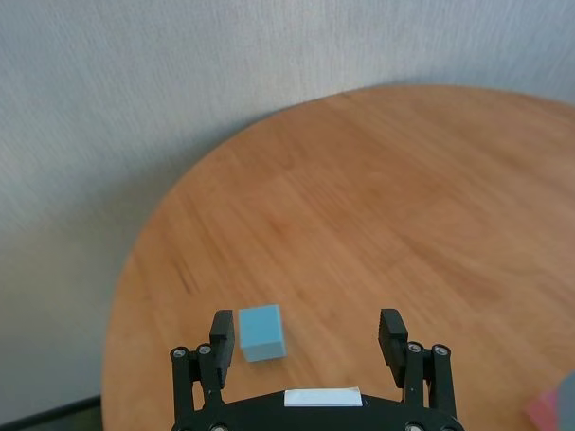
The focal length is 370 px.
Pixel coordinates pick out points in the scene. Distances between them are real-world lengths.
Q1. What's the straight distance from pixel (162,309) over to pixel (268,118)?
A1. 11.5 inches.

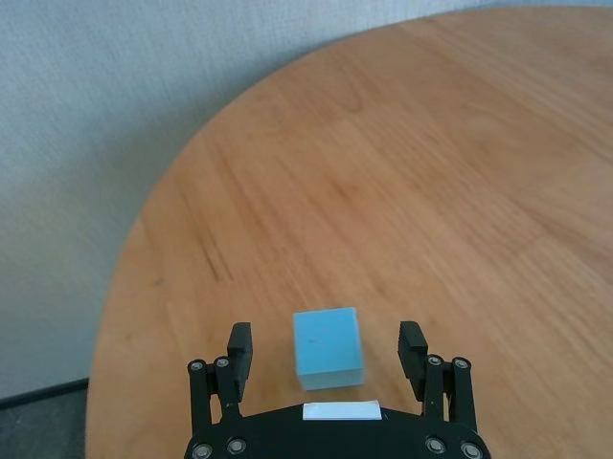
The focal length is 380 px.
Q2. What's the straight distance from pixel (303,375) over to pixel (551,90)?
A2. 11.9 inches.

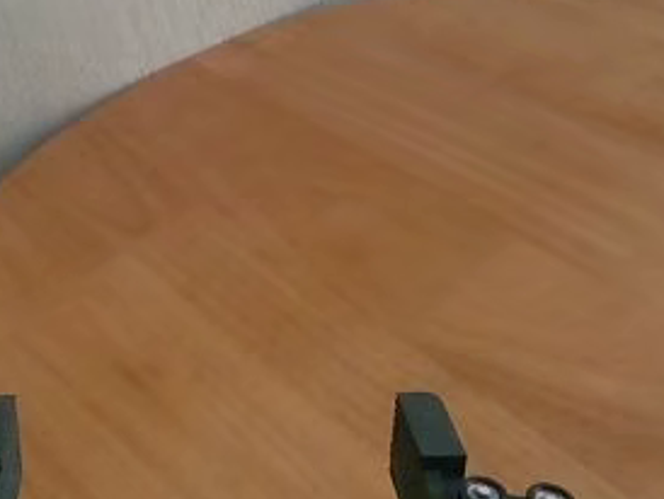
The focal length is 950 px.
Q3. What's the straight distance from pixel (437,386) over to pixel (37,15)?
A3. 11.7 inches.

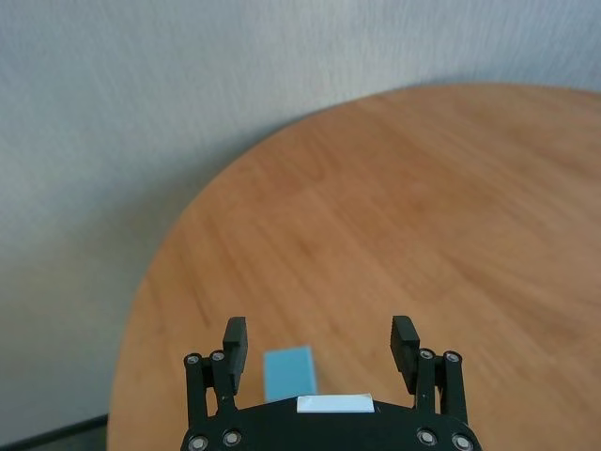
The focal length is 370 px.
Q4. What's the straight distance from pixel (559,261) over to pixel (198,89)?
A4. 15.3 inches.

